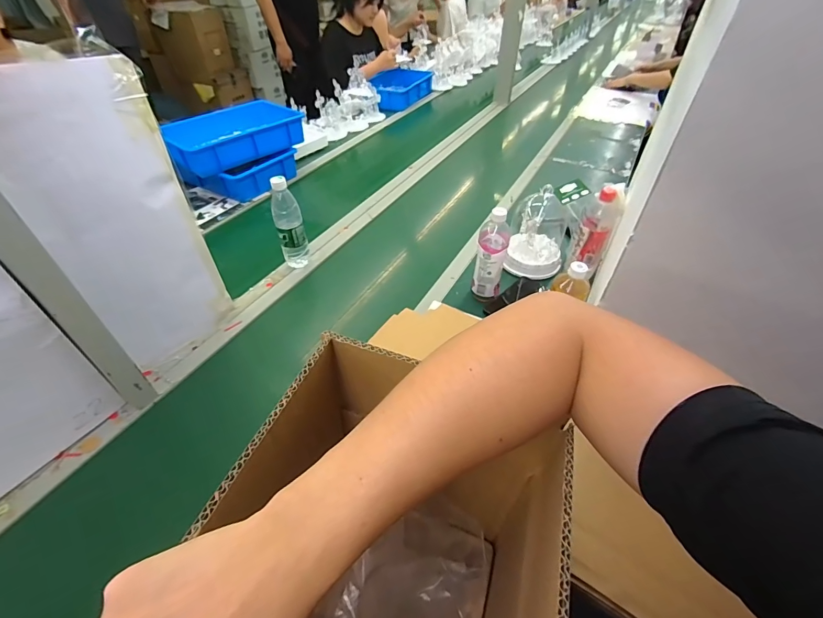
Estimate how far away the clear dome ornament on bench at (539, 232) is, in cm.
94.0
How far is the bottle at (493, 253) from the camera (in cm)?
84.9
